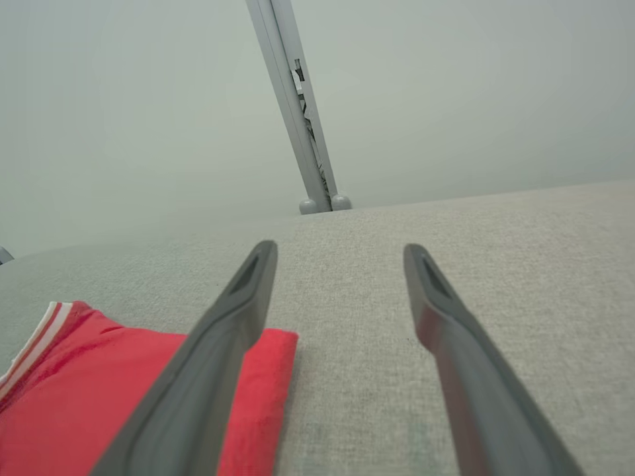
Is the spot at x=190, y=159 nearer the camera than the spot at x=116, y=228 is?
Yes.
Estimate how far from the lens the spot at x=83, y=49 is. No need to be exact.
Roughly 60 centimetres from the viewpoint.
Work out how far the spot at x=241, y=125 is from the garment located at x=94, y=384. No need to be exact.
That's roughly 50 centimetres.
